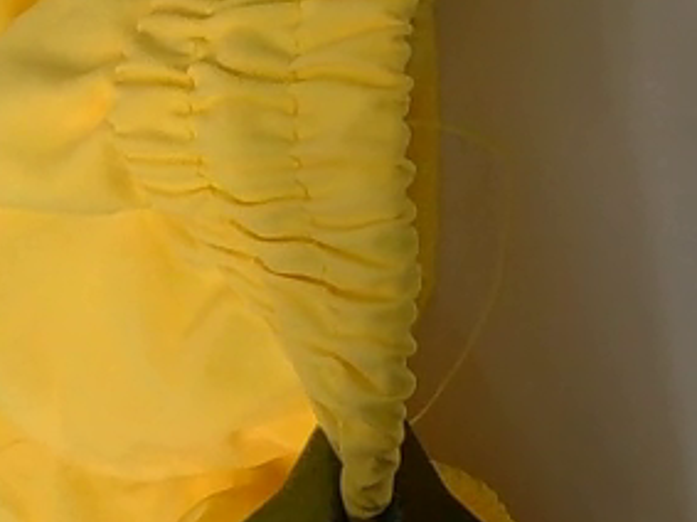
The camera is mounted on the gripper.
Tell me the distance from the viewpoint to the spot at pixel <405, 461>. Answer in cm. About 11.8 cm
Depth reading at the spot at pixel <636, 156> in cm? About 16.5 cm
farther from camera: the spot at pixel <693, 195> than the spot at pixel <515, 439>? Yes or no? No
